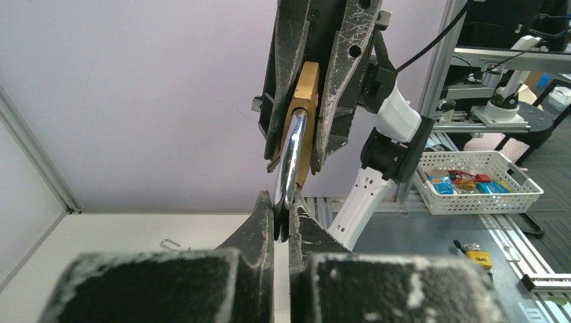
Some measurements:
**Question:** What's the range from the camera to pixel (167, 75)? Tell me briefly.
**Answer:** It's about 0.655 m away.

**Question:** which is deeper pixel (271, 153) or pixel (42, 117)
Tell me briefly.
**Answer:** It would be pixel (42, 117).

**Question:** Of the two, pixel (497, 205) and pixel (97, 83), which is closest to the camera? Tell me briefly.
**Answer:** The closer one is pixel (97, 83).

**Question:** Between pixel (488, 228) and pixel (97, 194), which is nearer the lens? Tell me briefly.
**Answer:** Pixel (488, 228) is closest.

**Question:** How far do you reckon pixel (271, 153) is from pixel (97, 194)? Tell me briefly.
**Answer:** It comes to 0.939 m.

